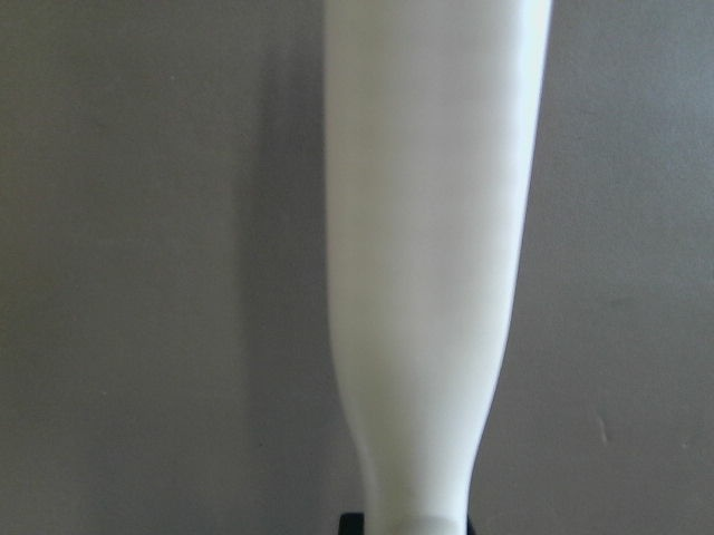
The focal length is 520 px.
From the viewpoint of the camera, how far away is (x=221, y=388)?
0.778 ft

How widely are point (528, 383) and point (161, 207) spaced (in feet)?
0.62

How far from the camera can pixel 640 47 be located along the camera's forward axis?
219 millimetres

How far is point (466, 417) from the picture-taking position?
0.14 meters

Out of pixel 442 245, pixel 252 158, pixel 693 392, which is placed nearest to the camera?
pixel 442 245

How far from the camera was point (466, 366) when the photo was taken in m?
0.14

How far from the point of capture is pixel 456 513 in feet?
0.46

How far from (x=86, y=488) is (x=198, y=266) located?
12.1cm

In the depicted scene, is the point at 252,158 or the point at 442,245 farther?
the point at 252,158

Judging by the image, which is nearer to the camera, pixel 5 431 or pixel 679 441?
pixel 5 431

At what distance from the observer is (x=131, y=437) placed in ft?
0.78

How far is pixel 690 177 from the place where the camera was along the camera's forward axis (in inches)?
9.23

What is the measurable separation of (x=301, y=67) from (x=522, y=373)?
0.17 meters

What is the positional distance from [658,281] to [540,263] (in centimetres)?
6.0

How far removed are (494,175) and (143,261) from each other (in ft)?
0.50

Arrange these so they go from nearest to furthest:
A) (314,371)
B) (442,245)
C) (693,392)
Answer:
(442,245)
(314,371)
(693,392)

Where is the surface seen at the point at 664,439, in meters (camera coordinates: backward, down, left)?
(-0.265, 0.090, -0.158)

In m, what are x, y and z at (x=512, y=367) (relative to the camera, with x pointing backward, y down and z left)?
(-0.248, 0.049, -0.074)

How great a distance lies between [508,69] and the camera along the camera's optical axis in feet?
0.48

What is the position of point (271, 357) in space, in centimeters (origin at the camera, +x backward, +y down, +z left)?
(-23.6, 4.2, 4.0)

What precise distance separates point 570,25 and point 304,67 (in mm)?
112

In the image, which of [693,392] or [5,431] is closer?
[5,431]

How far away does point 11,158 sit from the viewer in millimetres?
206
